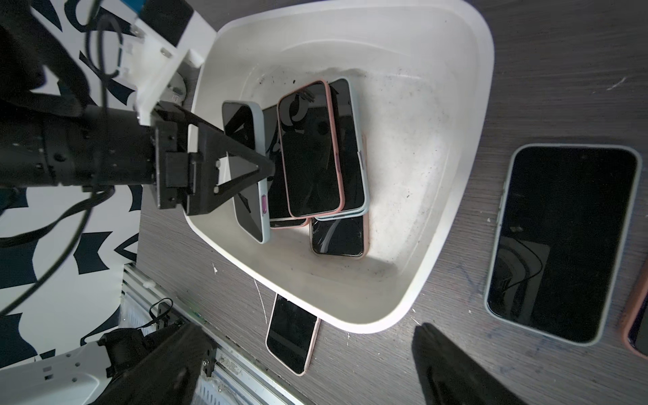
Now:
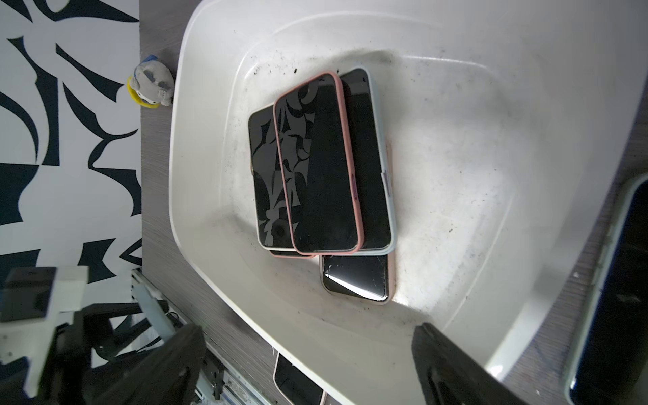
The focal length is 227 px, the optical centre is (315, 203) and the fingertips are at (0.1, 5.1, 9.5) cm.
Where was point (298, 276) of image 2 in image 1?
[291, 246]
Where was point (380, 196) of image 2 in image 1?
[356, 169]
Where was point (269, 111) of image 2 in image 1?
[273, 108]
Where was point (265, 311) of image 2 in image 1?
[266, 266]
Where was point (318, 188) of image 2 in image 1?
[310, 166]
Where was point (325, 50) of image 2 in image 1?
[317, 66]
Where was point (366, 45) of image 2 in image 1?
[347, 64]
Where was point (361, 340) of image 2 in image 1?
[343, 286]
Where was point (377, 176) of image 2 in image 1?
[354, 154]
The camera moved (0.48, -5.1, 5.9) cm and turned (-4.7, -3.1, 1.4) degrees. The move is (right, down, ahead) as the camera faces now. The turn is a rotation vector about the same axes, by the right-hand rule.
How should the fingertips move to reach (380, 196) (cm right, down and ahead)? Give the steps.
In image 1: (356, 169)
Lens distortion: small
Corrected for the turn = (356, 169) rotated by (4.7, 3.1, -1.4) degrees = (368, 148)
Disparity in y = 148 - 196 = -48 px
Pixels from centre = 148 - 203 = -55 px
Depth = (focal length × move down - pixels from centre × move ahead) / disparity = (227 × (-5.1) - (-55) × 5.9) / (-48) = (-1157.7 - (-324.5)) / (-48) = -833.2 / (-48) = 17.4 cm
Right of the camera = (x - centre x) × depth / focal length = (380 - 315) × 17.4 / 227 = 5.0 cm
Down from the camera = (y - centre y) × depth / focal length = (196 - 203) × 17.4 / 227 = -0.5 cm
Offset = (right, down, depth) - fingertips = (5.0, -0.5, 17.4) - (0.1, 5.1, 9.5) = (4.9, -5.6, 7.9) cm
Between the fingers? no
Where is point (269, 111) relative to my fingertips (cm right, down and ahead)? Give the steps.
In image 1: (273, 108)
Lens distortion: small, but non-square pixels can throw off triangulation
Depth ≈ 23.9 cm
Right of the camera ≈ -4.9 cm
Down from the camera ≈ -9.0 cm
Offset = (right, down, depth) - fingertips = (-4.9, -9.0, 23.9) - (0.1, 5.1, 9.5) = (-5.0, -14.1, 14.4) cm
Between the fingers? no
